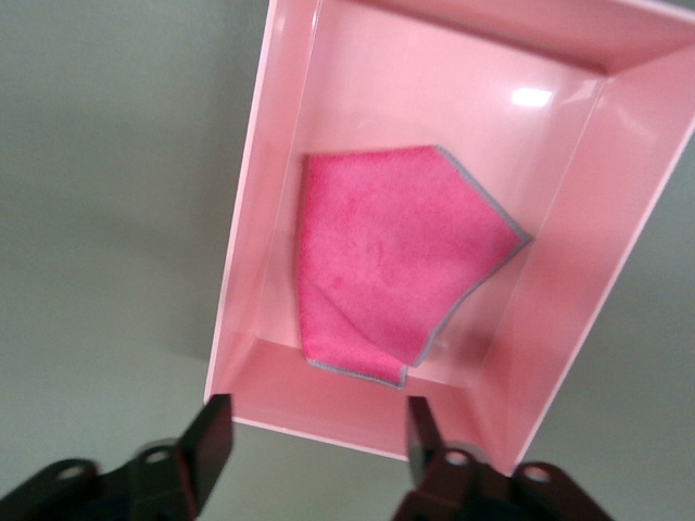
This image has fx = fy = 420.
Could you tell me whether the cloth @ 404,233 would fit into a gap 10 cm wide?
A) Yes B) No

B

